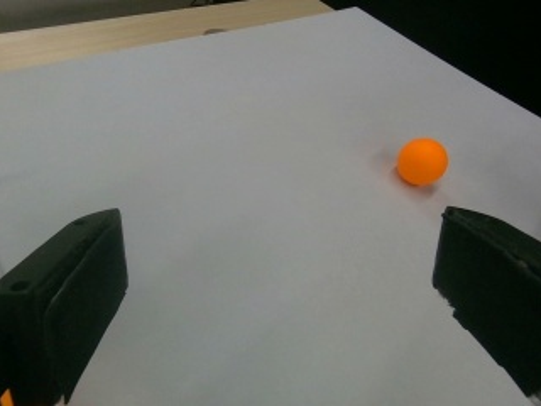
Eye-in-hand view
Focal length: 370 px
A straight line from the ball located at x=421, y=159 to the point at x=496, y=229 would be 0.249 m long.
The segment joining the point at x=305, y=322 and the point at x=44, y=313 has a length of 0.183 m.
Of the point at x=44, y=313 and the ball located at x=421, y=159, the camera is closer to the point at x=44, y=313.
